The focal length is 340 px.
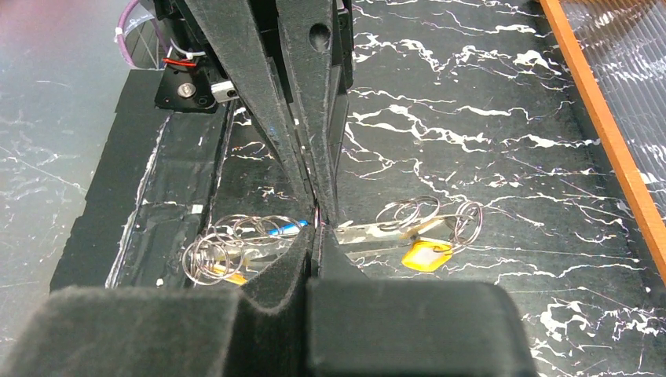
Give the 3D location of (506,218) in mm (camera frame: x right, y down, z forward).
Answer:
(171, 26, 336)

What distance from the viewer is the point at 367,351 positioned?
0.098ft

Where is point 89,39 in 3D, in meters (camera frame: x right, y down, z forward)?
(-0.307, -0.192, 0.425)

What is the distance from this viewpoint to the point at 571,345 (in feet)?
0.949

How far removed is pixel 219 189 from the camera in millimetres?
342

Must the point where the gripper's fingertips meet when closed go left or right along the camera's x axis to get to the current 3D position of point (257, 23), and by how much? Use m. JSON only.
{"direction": "left", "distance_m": 0.020}

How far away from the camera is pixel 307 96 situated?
0.133 metres

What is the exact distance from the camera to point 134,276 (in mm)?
306

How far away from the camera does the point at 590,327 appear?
29.6 cm

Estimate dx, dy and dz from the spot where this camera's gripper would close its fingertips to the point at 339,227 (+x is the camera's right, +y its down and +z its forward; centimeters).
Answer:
(1.4, 1.6, 17.4)

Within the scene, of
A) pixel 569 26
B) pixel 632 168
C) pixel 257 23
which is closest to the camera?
pixel 257 23

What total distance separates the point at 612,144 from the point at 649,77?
0.150 m

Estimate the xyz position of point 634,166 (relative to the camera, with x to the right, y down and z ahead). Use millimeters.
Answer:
(302, -25, 338)

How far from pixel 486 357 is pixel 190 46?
44.1cm

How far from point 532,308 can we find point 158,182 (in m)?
0.377

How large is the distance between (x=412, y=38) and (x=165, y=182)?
1.130 ft

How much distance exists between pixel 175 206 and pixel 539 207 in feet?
1.194

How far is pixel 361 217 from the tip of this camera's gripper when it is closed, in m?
0.187

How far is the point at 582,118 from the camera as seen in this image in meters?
0.390

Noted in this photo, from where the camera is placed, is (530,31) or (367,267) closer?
(367,267)

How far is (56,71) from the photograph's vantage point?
40.2 cm

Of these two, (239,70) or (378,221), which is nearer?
(239,70)

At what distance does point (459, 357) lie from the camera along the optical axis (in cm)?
2.9

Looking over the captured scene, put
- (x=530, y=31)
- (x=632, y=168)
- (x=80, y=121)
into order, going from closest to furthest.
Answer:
(x=632, y=168) → (x=80, y=121) → (x=530, y=31)

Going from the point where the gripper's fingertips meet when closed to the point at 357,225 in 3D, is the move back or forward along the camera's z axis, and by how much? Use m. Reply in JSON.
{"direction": "forward", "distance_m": 0.179}

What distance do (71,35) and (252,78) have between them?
17.76 inches
